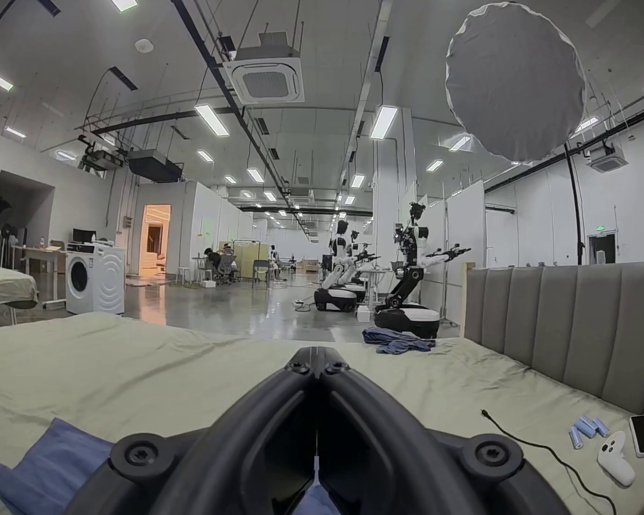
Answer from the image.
Next: the surface at [100, 304] or the surface at [454, 271], which is closer to the camera? Reply in plain English.

Checking the surface at [100, 304] against the surface at [454, 271], the one with less depth is the surface at [100, 304].

At what distance from the camera does the surface at [394, 145] appear? Reply in plain English.

The distance from the camera to the surface at [394, 145] is 6.6 meters.

Depth comparison between the surface at [413, 210] and the surface at [286, 242]: which is farther? Reply in plain English.

Of the two, the surface at [413, 210] and the surface at [286, 242], the farther is the surface at [286, 242].

Does the camera see the surface at [266, 135] at a greater distance than the surface at [411, 272]?

Yes.

